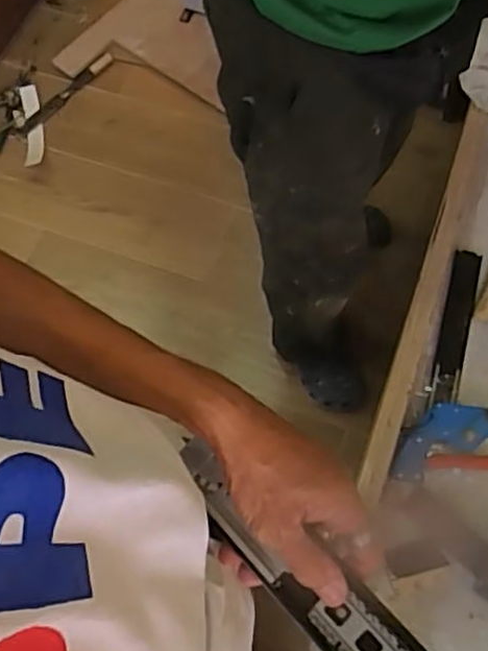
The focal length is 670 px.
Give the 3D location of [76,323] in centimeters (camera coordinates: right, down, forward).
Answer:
(-9.7, -0.2, 40.3)

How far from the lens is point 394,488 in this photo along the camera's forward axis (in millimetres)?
977

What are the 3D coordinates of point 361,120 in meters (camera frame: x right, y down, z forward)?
(0.120, -0.210, 0.670)

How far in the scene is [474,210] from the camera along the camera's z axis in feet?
3.748

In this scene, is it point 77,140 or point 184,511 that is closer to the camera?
point 184,511

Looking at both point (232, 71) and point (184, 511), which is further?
point (232, 71)

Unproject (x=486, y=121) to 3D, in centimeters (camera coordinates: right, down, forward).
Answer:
(43.6, -36.6, 116.4)

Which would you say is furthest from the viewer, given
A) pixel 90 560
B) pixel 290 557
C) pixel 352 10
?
pixel 352 10

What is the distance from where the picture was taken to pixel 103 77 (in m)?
1.682

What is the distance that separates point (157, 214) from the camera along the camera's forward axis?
5.158 ft

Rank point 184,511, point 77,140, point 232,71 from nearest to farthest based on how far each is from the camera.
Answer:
point 184,511, point 232,71, point 77,140

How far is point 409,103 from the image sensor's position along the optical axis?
73.6 centimetres

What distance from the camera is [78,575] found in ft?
0.904

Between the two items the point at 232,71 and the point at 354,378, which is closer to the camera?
the point at 232,71

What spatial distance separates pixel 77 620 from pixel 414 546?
0.731 m

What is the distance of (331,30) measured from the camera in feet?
1.989

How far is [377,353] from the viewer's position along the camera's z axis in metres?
1.373

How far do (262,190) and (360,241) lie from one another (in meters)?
0.146

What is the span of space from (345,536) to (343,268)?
1.911 ft

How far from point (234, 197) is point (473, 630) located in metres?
1.027

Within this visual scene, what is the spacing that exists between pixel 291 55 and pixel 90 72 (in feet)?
3.804

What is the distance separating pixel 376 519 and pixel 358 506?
566 millimetres

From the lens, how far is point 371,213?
5.050 ft
